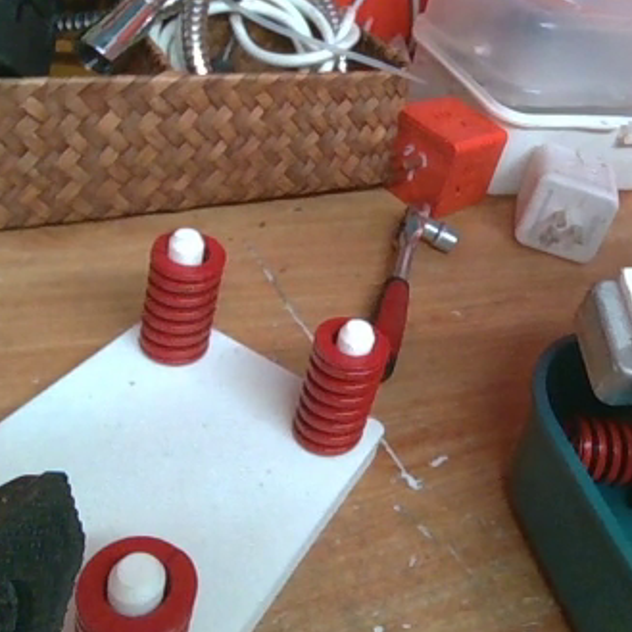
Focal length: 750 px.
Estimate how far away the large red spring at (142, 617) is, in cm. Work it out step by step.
Actual size ≈ 2.7 cm
Opposite edges: (78, 615), (190, 620)
Size in the image = √((190 - 78)² + (620 - 615)²) = 112 px
Distance = focal length · actual size / size in the image = 750 · 2.7 / 112 = 18.1 cm
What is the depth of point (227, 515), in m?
0.272
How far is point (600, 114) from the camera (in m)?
0.552
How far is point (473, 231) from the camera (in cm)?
51.3
